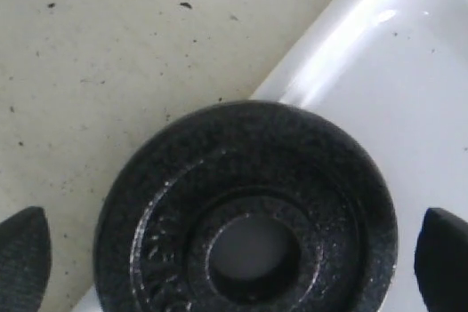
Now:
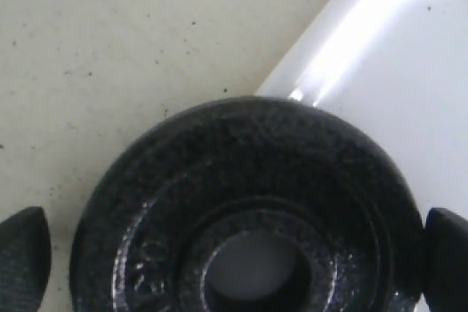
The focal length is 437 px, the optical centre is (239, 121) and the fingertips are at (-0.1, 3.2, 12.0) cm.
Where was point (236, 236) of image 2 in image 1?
[240, 217]
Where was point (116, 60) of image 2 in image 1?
[126, 71]
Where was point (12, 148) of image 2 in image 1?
[30, 145]
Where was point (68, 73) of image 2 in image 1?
[84, 81]
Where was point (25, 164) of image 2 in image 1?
[42, 159]
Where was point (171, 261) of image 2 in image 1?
[182, 235]
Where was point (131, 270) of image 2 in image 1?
[147, 241]
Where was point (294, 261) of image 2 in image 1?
[287, 246]
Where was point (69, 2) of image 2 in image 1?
[88, 20]
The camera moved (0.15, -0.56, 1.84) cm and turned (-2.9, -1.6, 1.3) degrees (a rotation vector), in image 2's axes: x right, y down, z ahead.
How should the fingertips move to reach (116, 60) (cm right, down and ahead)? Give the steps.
Match in image 1: (126, 71)
Lens distortion: small
Corrected for the turn = (126, 71) rotated by (2.9, 1.6, -1.3) degrees = (137, 51)
Disparity in x = 137 − 116 = 21 px
Pixels from centre = 137 − 239 = -102 px
Depth = (focal length × move right − pixels from centre × move ahead) / disparity = (437 × 0.15 − (-102) × 1.84) / 21 = (65.55 − (-187.68)) / 21 = 253.23 / 21 = 12.1 cm
Right of the camera = (x − centre x) × depth / focal length = (116 − 239) × 12.1 / 437 = -3.4 cm
Down from the camera = (y − centre y) × depth / focal length = (60 − 121) × 12.1 / 437 = -1.7 cm
From the fingertips = (right, down, depth) − fingertips = (-3.4, -1.7, 12.1) − (-0.1, 3.2, 12.0) = (-3.3, -4.9, 0.1) cm
Would the fingertips close on that exact spot? no
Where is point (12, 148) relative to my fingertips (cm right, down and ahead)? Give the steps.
Match in image 1: (30, 145)
Lens distortion: small
Corrected for the turn = (30, 145) rotated by (2.9, 1.6, -1.3) degrees = (45, 127)
Disparity in x = 45 − 12 = 33 px
Pixels from centre = 45 − 239 = -194 px
Depth = (focal length × move right − pixels from centre × move ahead) / disparity = (437 × 0.15 − (-194) × 1.84) / 33 = (65.55 − (-356.96)) / 33 = 422.51 / 33 = 12.8 cm
Right of the camera = (x − centre x) × depth / focal length = (12 − 239) × 12.8 / 437 = -6.6 cm
Down from the camera = (y − centre y) × depth / focal length = (148 − 121) × 12.8 / 437 = 0.8 cm
From the fingertips = (right, down, depth) − fingertips = (-6.6, 0.8, 12.8) − (-0.1, 3.2, 12.0) = (-6.5, -2.4, 0.8) cm
Would the fingertips close on that exact spot? no
